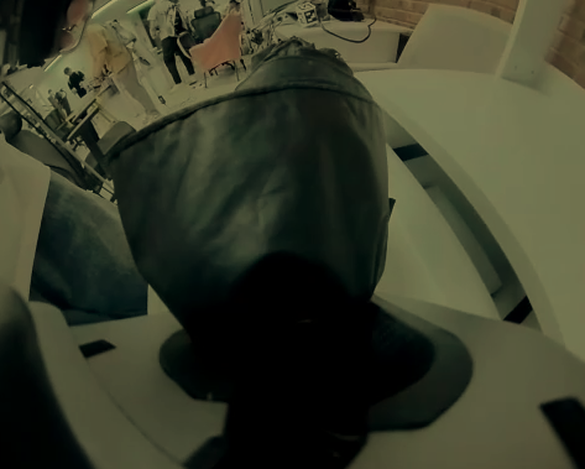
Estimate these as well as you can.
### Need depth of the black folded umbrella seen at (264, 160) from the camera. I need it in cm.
5.9

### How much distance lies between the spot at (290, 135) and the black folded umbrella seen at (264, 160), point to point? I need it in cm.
1.2

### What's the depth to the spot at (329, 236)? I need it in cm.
6.9

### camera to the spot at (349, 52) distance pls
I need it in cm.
52.4

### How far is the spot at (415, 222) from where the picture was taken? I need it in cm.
26.2

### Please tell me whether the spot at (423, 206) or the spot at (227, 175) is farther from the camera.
spot at (423, 206)

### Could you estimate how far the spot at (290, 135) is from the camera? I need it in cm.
5.8

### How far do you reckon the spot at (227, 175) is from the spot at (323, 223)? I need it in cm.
3.7

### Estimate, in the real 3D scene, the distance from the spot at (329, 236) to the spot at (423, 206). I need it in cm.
24.3

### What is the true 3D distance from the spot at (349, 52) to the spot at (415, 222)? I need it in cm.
76.0

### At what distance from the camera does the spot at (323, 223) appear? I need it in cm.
6.7

